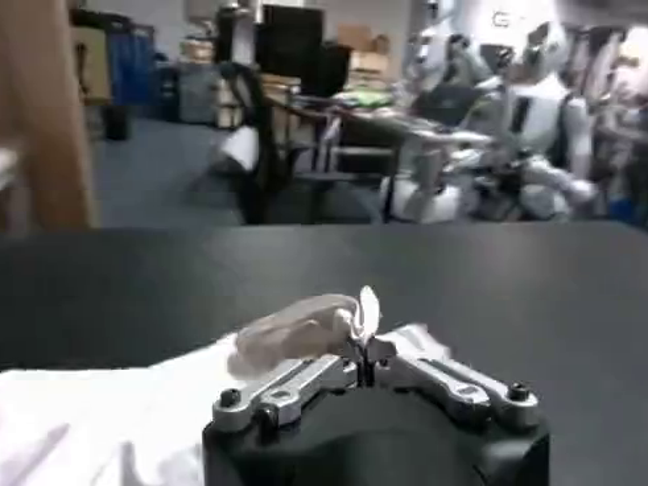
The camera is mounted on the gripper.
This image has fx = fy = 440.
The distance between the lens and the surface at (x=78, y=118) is 92 centimetres.
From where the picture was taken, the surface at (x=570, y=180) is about 171 centimetres away.
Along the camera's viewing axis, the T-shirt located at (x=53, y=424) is 28 centimetres out.
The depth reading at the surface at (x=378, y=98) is 230 centimetres.
